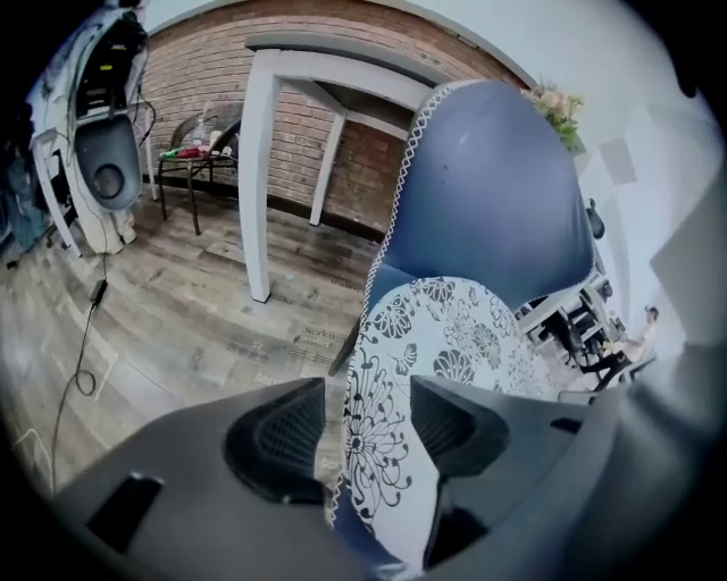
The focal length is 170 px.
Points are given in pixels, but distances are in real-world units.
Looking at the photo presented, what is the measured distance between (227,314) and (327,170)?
36.80 inches

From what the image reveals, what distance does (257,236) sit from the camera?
46.3 centimetres

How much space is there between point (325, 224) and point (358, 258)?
1.218 feet

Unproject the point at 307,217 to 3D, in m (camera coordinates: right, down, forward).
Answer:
(-0.424, -0.536, 1.126)

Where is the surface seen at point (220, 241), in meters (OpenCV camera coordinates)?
(-0.808, -0.285, 0.762)

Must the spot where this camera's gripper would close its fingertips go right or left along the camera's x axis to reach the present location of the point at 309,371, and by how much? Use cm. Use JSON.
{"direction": "left", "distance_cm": 21.3}

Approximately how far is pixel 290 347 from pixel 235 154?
1172 mm

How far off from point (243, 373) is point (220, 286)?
0.408m

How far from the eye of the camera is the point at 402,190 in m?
0.211

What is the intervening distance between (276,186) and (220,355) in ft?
3.581

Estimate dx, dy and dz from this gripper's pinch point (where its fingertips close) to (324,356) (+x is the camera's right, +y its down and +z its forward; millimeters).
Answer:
(-170, 193, 510)

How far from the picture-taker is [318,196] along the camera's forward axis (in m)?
1.000

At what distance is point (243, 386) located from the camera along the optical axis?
1.502 ft

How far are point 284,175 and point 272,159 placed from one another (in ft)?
0.475

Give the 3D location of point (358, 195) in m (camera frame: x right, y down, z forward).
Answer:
(-0.055, -0.620, 1.011)

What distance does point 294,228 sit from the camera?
1.049 meters

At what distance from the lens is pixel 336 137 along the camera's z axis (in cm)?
75.0

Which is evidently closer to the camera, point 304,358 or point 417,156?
point 417,156

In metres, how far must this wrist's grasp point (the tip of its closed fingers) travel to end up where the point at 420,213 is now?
0.219

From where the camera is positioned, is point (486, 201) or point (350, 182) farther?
point (350, 182)

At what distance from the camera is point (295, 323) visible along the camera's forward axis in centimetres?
66.1

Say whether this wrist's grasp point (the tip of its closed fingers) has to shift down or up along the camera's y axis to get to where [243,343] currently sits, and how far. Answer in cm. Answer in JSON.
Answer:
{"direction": "down", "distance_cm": 13.4}

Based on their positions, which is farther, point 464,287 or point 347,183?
point 347,183

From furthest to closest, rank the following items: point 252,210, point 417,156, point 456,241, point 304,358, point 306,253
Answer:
1. point 306,253
2. point 304,358
3. point 252,210
4. point 456,241
5. point 417,156

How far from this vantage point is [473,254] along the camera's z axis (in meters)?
0.264

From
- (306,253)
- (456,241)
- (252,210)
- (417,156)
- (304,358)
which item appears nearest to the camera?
(417,156)

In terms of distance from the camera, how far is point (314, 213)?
1078mm
